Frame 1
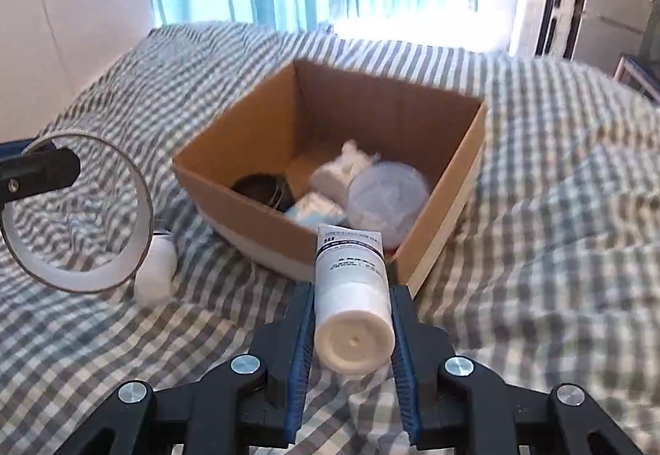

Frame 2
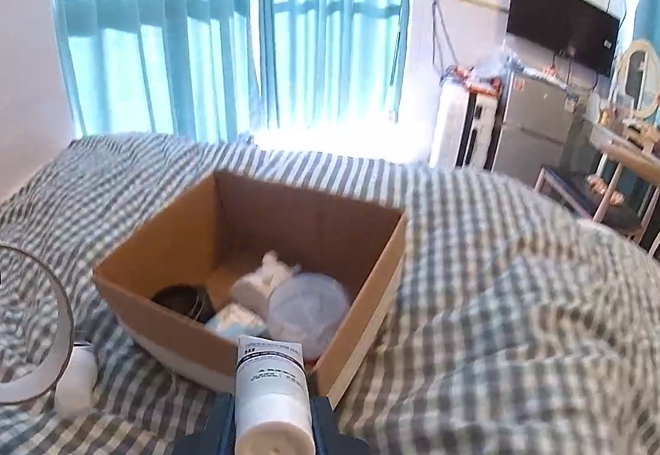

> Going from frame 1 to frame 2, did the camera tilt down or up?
up
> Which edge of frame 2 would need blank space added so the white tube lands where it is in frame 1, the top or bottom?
bottom
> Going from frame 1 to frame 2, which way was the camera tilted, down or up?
up
